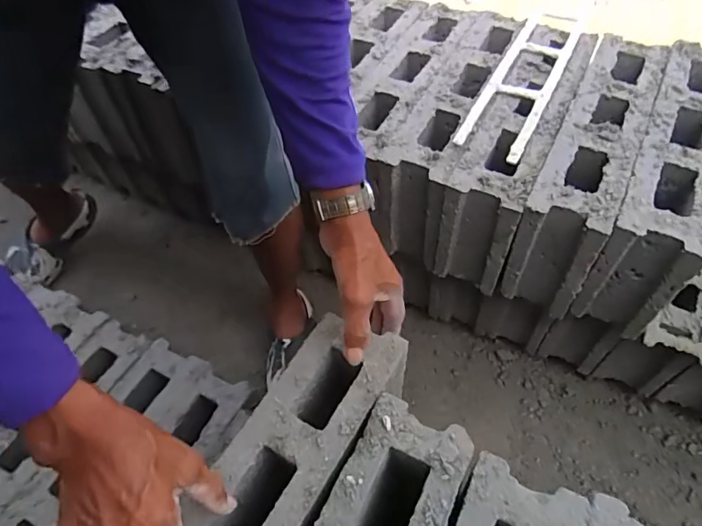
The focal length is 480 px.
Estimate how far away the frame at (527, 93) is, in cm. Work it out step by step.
Edge pixels: (577, 26), (508, 164)
Physical size ~ 22.2 cm
Size in pixels = sqrt((577 - 508)**2 + (164 - 26)**2) = 154 px
Depth = focal length * physical size / size in pixels = 480 * 22.2 / 154 = 69.2 cm
